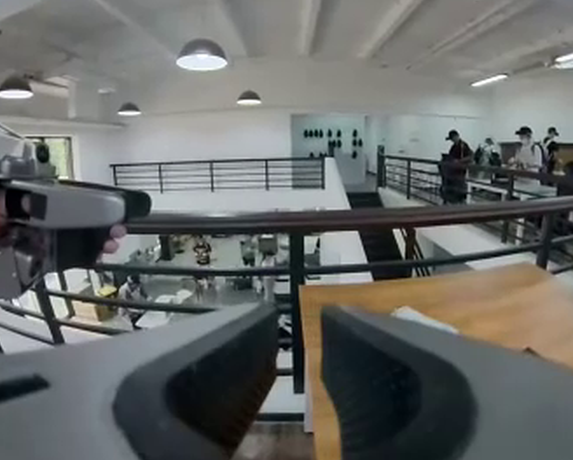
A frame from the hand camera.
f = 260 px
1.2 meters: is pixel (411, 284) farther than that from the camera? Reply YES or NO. NO
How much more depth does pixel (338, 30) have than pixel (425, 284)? Approximately 3.32 meters.
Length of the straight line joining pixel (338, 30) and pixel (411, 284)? Looks like 5.30 meters.
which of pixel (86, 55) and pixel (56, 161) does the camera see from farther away Pixel (56, 161) is farther.
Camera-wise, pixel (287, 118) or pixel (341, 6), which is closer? Pixel (341, 6) is nearer the lens.
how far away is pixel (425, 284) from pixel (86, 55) ~6.54 meters
